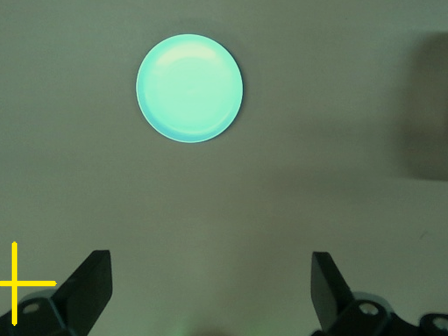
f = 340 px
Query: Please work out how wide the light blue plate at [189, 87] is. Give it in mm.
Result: ~186 mm.
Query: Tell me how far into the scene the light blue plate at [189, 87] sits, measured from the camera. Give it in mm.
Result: ~598 mm.
